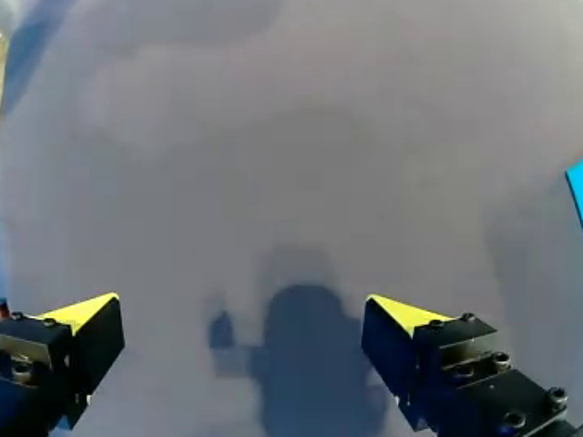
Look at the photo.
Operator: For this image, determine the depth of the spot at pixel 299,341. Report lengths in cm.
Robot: About 27.5 cm
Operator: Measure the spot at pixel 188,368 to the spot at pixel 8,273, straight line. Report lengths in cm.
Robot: About 23.8 cm
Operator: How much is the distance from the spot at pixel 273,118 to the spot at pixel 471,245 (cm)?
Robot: About 22.2 cm
